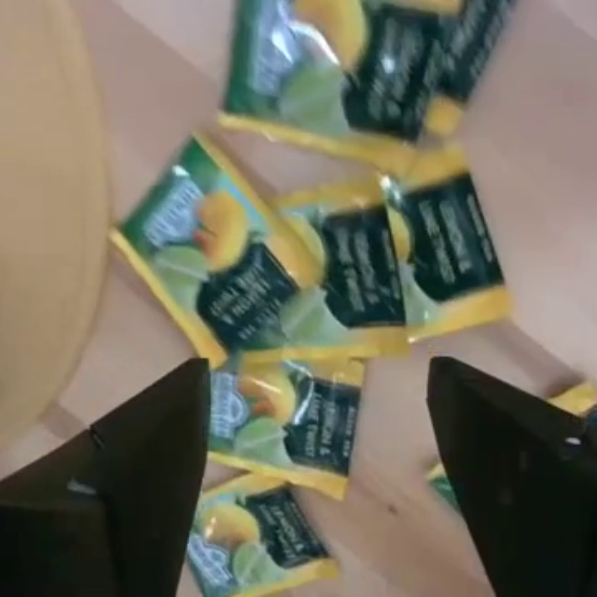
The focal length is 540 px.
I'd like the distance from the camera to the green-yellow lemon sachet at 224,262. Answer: 22.6 centimeters.
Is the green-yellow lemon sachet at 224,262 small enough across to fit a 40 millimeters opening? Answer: No.
